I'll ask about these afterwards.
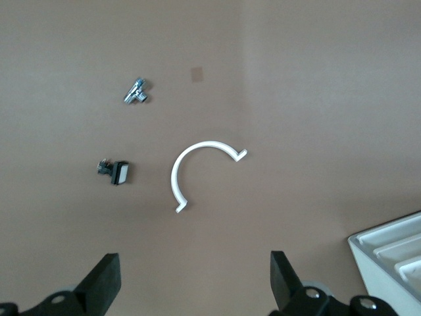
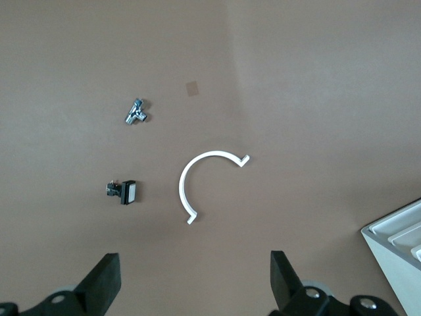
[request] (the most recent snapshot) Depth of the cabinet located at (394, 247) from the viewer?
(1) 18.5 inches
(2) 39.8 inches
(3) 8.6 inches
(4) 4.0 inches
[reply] 1
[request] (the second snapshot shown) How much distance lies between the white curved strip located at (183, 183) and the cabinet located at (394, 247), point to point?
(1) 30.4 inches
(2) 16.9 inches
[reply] 2
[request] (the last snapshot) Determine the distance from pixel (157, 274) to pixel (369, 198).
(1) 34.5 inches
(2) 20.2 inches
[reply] 2
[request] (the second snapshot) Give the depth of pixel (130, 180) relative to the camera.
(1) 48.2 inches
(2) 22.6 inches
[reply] 2
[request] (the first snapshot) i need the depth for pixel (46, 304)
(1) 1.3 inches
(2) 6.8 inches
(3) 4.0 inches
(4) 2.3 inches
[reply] 3
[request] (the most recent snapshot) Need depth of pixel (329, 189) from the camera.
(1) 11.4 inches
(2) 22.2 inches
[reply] 2
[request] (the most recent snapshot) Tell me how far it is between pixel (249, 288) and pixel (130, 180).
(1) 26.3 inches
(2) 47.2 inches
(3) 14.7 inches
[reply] 3
